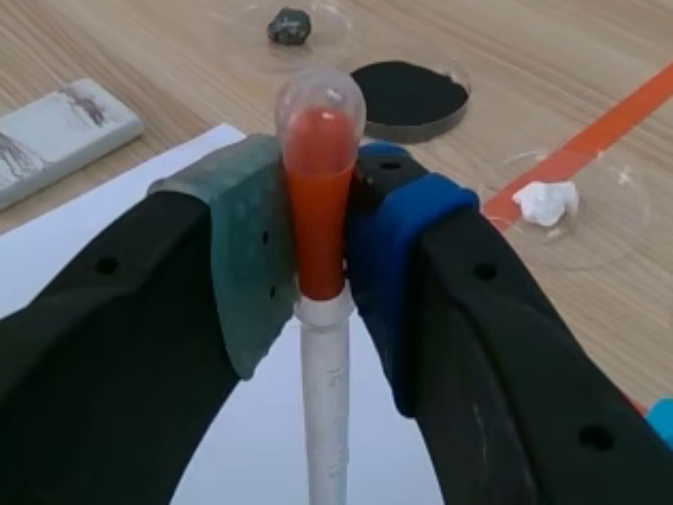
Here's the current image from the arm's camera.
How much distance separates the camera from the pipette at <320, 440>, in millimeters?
139mm
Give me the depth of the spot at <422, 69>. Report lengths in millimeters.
541mm
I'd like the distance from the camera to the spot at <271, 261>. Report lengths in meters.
0.111m
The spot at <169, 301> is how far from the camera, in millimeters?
89mm
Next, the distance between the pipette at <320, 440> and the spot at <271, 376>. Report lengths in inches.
10.0in
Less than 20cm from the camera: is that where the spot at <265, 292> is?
Yes
